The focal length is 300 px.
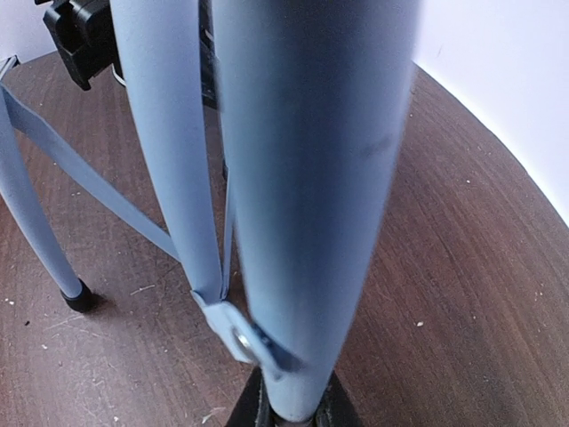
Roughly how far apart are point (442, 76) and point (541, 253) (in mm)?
331

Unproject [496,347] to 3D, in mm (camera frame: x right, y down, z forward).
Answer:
(167, 109, 186)

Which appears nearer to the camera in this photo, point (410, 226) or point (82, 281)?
point (82, 281)

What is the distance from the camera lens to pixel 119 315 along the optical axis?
0.172 meters

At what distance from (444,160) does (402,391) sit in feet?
0.798

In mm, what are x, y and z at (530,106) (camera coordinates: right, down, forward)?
(334, -145, 306)

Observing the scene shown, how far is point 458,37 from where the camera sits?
37.6cm

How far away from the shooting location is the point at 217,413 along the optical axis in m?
0.148

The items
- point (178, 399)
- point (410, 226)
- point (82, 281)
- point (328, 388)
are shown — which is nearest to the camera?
point (328, 388)

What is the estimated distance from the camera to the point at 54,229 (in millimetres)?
197

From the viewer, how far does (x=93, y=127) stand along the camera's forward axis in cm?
26.8

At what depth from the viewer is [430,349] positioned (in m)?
0.184

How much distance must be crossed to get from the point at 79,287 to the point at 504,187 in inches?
16.72

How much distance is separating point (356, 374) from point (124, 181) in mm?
235

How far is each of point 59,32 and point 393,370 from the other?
0.266 meters

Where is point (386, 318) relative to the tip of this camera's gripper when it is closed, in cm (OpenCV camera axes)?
(6.7, 2.0, 10.3)

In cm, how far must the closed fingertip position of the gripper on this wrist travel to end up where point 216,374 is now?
9.4

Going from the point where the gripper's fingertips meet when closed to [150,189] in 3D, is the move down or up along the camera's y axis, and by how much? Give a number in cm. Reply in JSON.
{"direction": "up", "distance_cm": 7.2}

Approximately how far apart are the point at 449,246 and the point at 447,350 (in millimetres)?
91

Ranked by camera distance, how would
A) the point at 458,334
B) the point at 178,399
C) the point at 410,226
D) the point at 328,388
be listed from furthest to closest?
the point at 410,226 → the point at 458,334 → the point at 178,399 → the point at 328,388

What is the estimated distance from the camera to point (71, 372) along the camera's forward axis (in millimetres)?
142

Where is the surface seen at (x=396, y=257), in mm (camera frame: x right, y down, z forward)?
(84, 36, 224)

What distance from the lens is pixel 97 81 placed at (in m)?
0.319

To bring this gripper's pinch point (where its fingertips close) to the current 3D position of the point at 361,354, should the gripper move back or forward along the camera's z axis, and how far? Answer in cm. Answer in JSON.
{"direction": "forward", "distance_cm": 8.7}

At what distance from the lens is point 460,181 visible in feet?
0.940

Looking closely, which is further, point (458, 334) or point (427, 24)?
point (427, 24)

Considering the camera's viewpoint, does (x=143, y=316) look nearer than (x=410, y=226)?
Yes
